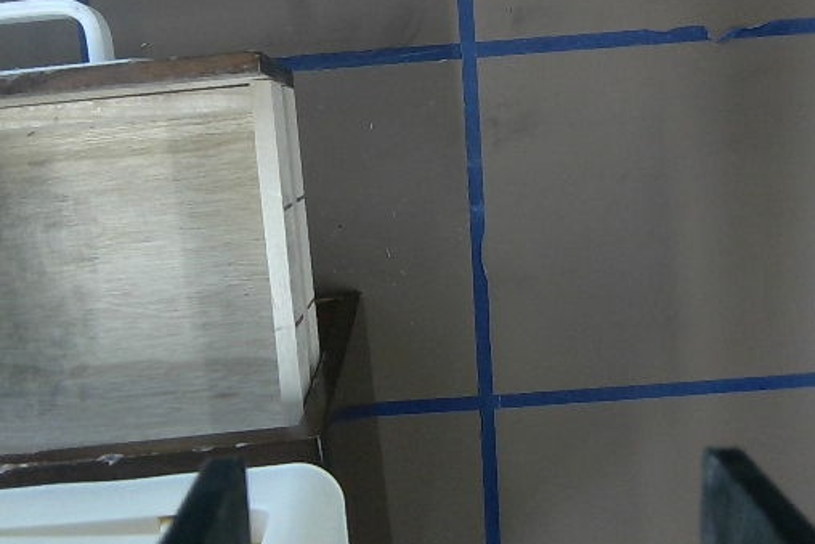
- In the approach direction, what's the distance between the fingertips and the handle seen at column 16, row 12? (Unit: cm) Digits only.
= 17.7
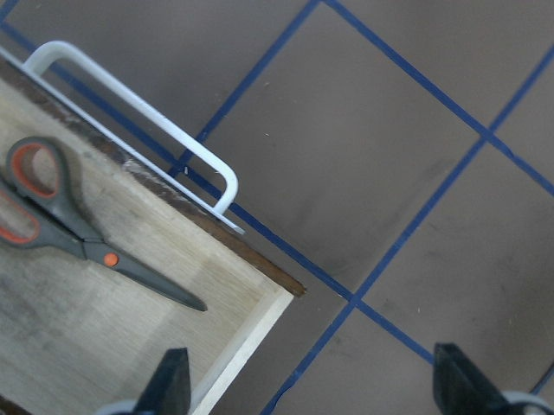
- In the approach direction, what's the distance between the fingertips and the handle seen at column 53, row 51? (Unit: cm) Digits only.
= 12.3
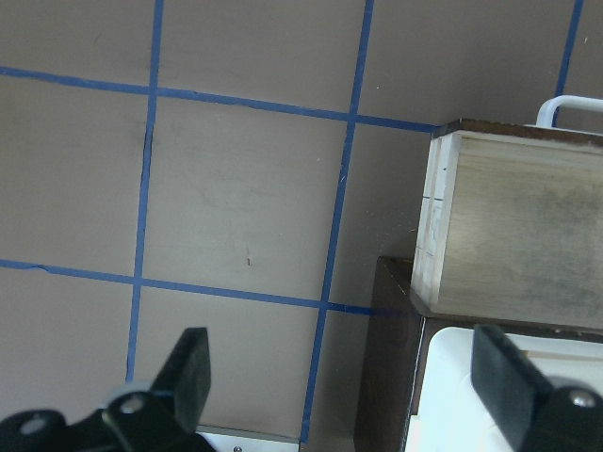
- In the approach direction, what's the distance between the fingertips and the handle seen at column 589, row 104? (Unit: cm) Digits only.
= 24.6
